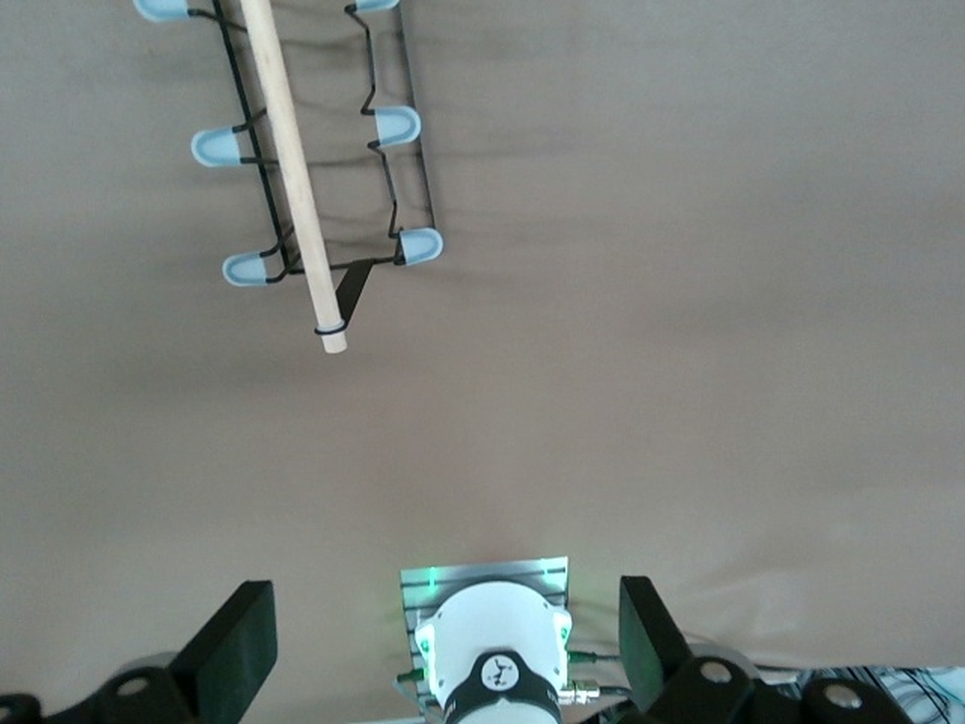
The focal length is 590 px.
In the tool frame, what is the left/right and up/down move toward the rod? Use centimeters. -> 9.8 to the left; 21.2 up
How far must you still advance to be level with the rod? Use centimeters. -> 13.5
